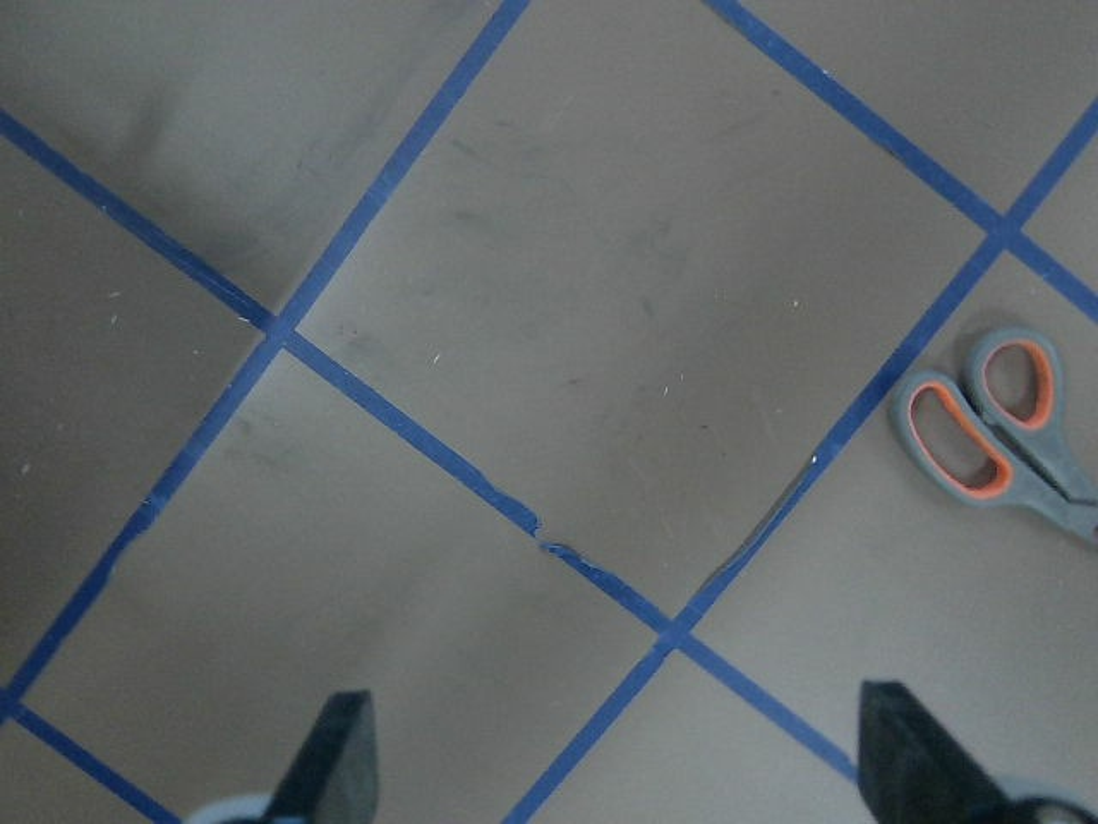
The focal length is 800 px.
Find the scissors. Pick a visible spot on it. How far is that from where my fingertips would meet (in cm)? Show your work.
Where the fingertips would meet: pixel (611, 701), depth ≈ 16.0 cm
Scissors: pixel (1038, 476), depth ≈ 36.1 cm
Ahead = object depth - fingertip depth = 36.1 - 16.0 = 20.1 cm
Right of the fingertips ≈ 21.0 cm
Down from the fingertips ≈ -3.0 cm
Distance = √(ahead² + right² + down²) = √(20.1² + 21.0² + (-3.0)²) = 29.2 cm
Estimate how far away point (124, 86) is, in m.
0.36
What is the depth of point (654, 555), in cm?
38.0
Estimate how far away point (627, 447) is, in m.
0.37
